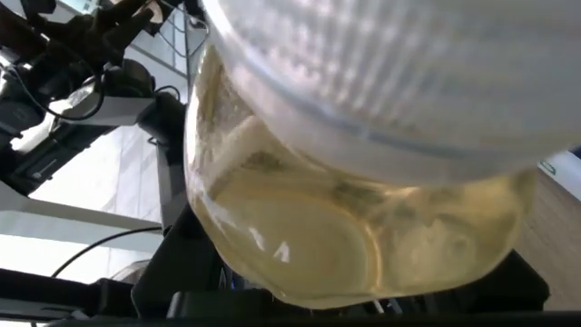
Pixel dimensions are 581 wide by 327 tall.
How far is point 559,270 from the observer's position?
0.274 metres

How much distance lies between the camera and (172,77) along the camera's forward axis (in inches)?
110.90

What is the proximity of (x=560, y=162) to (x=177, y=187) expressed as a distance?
0.503 m

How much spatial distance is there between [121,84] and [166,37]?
3.177 m

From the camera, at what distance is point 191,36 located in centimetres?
316.4

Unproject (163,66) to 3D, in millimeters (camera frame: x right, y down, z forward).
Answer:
(-1163, -879, 2746)

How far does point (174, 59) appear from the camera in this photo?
308.9 cm

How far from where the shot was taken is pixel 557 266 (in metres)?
0.275

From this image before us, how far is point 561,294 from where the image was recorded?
0.879ft

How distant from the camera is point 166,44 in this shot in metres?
3.126

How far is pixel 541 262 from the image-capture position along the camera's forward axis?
0.284 m

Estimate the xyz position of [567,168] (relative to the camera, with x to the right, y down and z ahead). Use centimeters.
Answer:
(24.2, 0.6, 25.5)

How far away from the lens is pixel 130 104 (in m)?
0.471

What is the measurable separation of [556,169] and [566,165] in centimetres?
1.4

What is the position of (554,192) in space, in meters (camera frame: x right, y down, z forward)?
(0.267, 0.031, 0.295)
